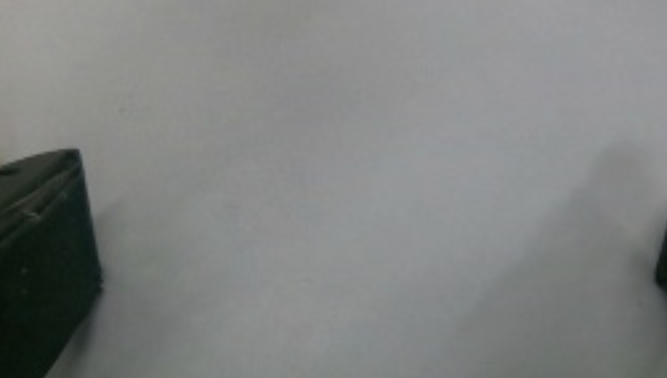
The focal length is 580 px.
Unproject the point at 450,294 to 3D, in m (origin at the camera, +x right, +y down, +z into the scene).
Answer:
(0.020, 0.018, 0.097)

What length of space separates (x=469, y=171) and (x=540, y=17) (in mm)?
40

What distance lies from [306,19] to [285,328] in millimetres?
62

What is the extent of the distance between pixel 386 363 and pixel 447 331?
11 millimetres

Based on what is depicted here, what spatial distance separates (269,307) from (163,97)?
0.149 ft

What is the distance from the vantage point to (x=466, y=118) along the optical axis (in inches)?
4.32

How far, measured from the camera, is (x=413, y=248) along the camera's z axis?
0.327 ft

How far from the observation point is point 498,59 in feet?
0.377

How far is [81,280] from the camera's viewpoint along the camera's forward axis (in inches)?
3.22

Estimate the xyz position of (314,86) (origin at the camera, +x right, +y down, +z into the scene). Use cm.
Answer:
(-0.4, -2.0, 11.2)

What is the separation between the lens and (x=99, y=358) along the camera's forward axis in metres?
0.092

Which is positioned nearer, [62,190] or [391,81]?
[62,190]

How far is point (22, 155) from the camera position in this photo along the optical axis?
10.1 cm

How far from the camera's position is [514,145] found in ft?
0.354

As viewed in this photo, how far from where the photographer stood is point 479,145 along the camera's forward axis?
10.8 cm

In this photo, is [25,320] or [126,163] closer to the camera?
[25,320]

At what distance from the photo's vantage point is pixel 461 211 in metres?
0.103

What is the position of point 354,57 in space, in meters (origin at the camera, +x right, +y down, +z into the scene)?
(0.004, -0.026, 0.114)

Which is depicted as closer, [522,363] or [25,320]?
[25,320]

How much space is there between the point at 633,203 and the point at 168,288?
0.274ft
